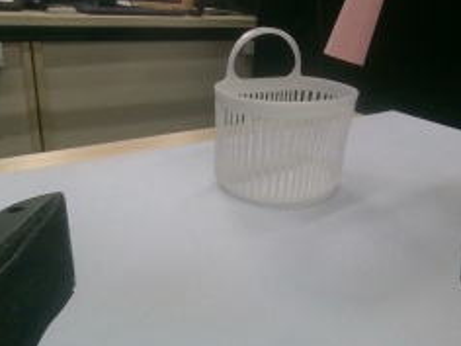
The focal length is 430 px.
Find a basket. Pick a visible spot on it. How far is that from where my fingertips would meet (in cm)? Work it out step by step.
Where the fingertips would meet: pixel (261, 210), depth ≈ 11.4 cm
Basket: pixel (286, 143), depth ≈ 34.4 cm
Ahead = object depth - fingertip depth = 34.4 - 11.4 = 23.0 cm
Right of the fingertips ≈ 3.9 cm
Down from the fingertips ≈ -3.9 cm
Straight-line distance = √(ahead² + right² + down²) = √(23.0² + 3.9² + (-3.9)²) = 23.7 cm
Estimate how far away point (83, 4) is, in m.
1.66
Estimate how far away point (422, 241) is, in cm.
33.4
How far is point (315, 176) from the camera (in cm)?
37.0
